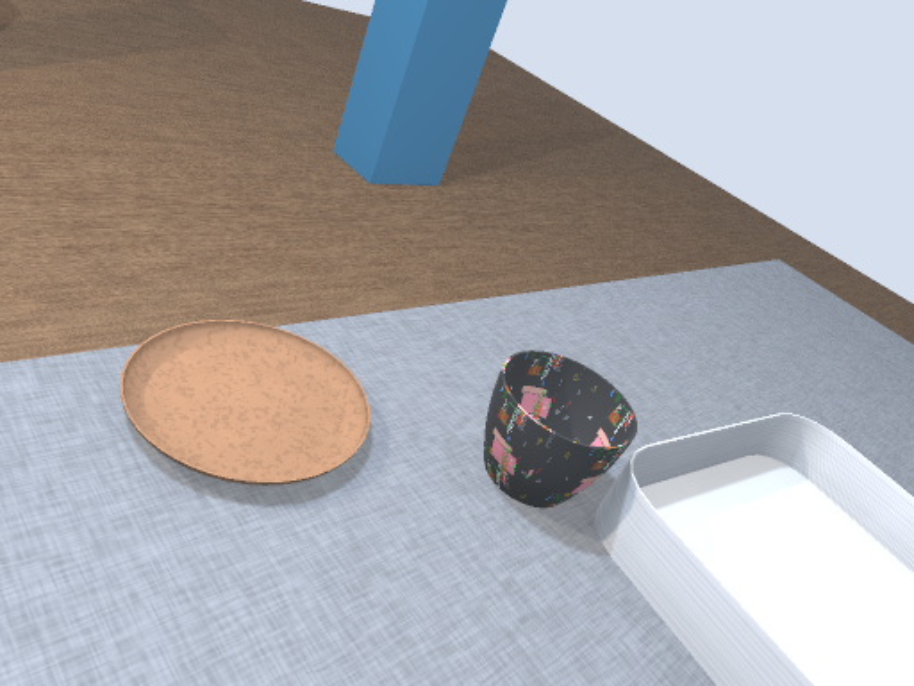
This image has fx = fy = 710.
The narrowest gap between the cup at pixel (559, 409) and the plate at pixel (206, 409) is 0.076 m.
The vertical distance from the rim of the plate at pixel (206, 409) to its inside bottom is 0.011 m.
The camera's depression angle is 30°.
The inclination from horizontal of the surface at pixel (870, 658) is 0°.
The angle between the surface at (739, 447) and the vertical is 0°.
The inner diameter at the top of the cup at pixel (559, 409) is 0.092 m.
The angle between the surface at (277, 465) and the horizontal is 1°.
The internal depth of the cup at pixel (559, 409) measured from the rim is 0.065 m.
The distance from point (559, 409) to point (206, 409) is 0.241 m.
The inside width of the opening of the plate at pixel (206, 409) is 0.147 m.
